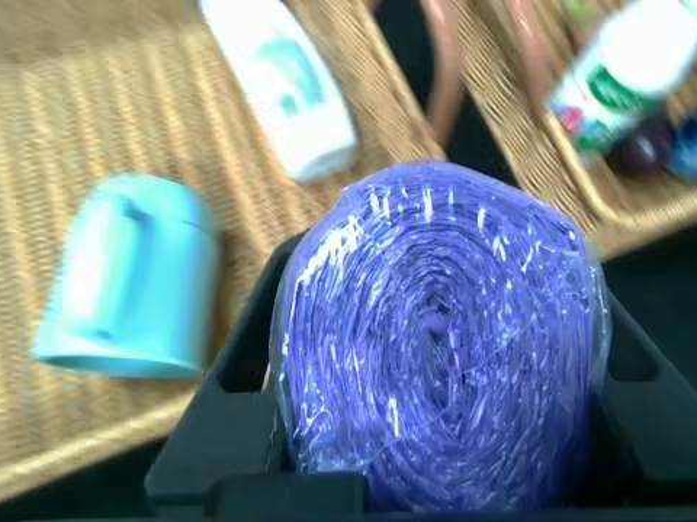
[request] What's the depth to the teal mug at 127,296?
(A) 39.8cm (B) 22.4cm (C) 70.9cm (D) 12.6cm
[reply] (B)
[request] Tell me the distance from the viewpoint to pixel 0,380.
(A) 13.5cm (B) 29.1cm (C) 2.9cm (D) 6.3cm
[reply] (B)
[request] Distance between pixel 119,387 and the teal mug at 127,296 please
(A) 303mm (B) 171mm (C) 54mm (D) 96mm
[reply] (D)
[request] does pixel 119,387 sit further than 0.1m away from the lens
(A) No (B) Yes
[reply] (B)
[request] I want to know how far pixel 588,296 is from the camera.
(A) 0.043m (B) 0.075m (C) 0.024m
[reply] (B)
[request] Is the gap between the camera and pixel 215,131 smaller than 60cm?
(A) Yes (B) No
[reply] (A)
